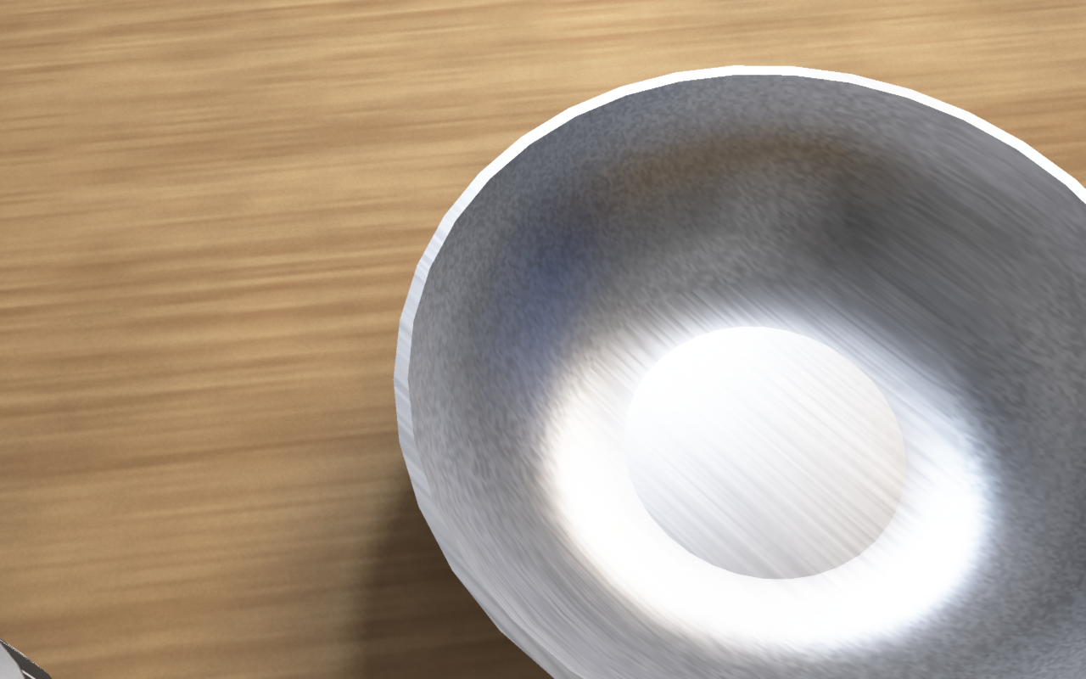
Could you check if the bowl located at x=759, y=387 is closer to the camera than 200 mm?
No
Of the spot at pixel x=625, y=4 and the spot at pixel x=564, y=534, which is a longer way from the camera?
The spot at pixel x=625, y=4
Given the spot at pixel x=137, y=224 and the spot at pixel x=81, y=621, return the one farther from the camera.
The spot at pixel x=137, y=224
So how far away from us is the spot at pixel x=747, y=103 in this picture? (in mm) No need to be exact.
281 mm
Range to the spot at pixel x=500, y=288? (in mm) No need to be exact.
268 mm
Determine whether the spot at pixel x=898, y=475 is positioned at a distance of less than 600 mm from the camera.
Yes
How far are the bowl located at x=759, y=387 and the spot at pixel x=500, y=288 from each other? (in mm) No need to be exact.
70 mm
